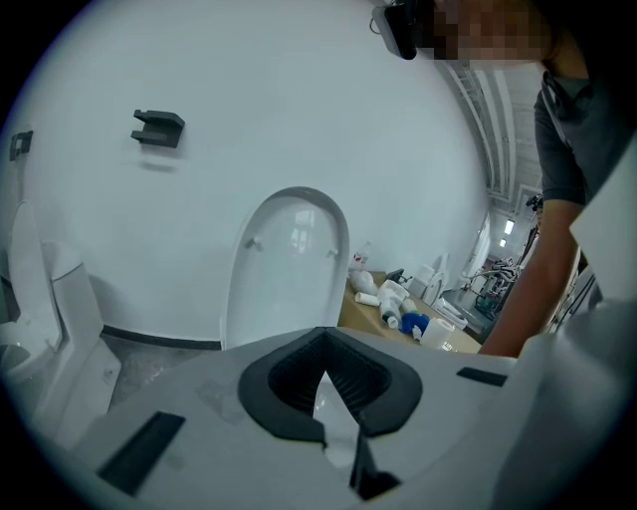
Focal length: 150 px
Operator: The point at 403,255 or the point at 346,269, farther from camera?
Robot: point at 403,255
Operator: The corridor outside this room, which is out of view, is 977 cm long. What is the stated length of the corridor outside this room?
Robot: The corridor is stated to be 977 cm long.
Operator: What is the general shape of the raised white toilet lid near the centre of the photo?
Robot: An elongated oval
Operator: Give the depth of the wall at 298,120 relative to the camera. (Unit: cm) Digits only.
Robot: 45.4
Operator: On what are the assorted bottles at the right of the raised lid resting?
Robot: On a tan, box-like surface
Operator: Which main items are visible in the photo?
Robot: Toilets, bottles, wall-mounted dark brackets, a person
